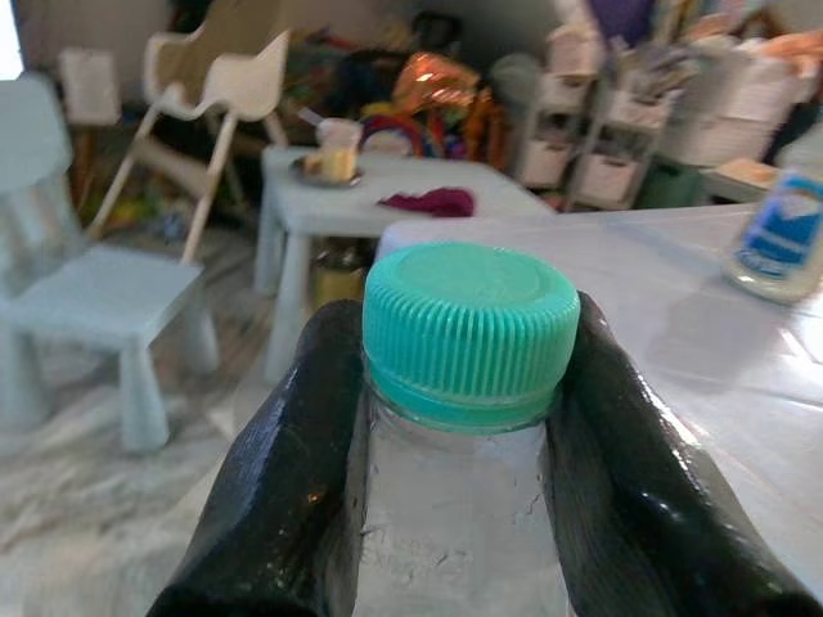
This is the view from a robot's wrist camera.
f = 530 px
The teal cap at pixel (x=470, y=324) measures 2.8 centimeters across.
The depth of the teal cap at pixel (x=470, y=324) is 6.4 centimeters.
